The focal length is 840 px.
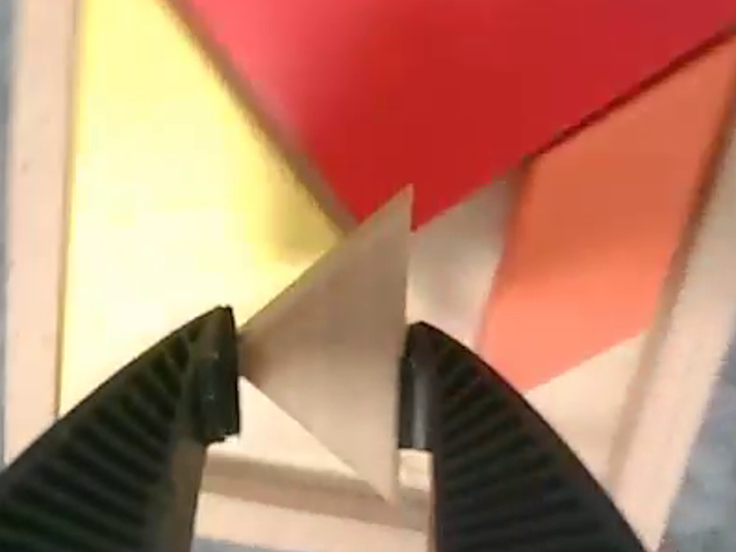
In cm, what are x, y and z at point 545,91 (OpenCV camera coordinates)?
(2.7, -2.8, 12.8)

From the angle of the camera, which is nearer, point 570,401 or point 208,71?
point 208,71

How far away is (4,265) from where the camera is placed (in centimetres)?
15.5

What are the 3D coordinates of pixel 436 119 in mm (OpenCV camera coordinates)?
(11, -24, 130)

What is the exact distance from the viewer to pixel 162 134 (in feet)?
0.444

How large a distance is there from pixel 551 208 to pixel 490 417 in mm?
44

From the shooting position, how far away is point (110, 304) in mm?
148

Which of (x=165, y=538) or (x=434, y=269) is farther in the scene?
(x=434, y=269)

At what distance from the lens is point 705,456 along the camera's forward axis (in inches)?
6.35

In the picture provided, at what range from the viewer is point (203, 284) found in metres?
0.145

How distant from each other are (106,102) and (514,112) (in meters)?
0.065

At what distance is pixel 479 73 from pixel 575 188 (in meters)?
0.024

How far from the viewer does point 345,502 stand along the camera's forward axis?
0.533 feet

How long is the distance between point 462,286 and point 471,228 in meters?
0.011

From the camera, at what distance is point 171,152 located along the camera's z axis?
13.6cm

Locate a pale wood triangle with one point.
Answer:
(351, 297)

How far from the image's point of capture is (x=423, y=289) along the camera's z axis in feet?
0.484

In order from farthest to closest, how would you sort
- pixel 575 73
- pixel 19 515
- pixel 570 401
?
pixel 570 401, pixel 575 73, pixel 19 515
